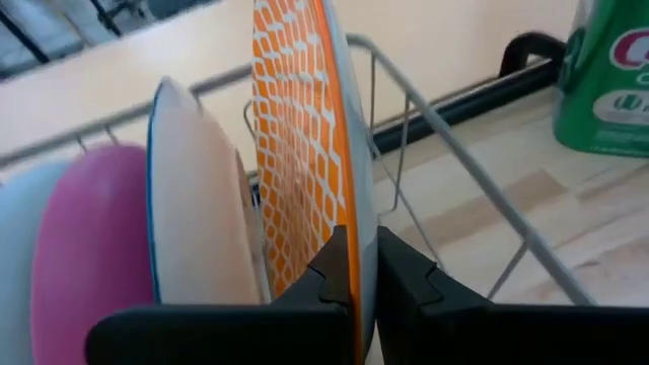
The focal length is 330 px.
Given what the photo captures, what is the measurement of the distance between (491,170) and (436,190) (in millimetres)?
58

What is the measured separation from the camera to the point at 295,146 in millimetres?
154

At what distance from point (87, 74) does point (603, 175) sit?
987mm

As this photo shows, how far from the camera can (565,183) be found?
299 millimetres

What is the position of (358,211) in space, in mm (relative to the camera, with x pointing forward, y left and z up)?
(73, -7, -6)

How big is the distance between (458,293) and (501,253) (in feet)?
0.80

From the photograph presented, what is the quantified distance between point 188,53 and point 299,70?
69.9cm

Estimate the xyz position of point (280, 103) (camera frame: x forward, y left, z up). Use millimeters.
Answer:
(167, 24, 42)

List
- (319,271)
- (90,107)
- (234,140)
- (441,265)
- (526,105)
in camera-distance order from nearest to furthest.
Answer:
(319,271) → (441,265) → (526,105) → (234,140) → (90,107)

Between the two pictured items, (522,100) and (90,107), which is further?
(90,107)

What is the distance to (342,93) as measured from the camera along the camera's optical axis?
73mm

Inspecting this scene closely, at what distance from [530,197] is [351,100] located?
0.29 metres

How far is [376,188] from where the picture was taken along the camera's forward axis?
0.34 metres

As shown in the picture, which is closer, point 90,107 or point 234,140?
point 234,140

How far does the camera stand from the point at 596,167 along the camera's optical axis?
0.30 meters

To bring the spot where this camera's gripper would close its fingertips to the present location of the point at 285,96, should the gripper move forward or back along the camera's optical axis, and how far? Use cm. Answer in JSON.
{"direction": "forward", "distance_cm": 4.9}

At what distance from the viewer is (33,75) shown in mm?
853

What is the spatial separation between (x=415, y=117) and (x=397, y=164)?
67 millimetres

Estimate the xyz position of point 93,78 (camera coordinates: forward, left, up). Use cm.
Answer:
(74.8, 53.9, 24.7)

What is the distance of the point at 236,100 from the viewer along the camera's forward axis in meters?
0.53

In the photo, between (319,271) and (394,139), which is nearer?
(319,271)

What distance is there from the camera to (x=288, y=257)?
0.17 metres

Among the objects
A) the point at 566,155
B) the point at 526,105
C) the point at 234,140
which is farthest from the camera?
the point at 234,140

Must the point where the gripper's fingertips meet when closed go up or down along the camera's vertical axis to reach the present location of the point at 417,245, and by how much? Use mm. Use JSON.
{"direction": "down", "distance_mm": 35}

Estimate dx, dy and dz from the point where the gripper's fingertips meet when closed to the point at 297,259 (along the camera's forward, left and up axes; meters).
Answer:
(0.053, 0.025, -0.017)

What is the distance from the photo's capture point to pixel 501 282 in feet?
0.82

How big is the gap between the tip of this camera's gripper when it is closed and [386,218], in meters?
0.21
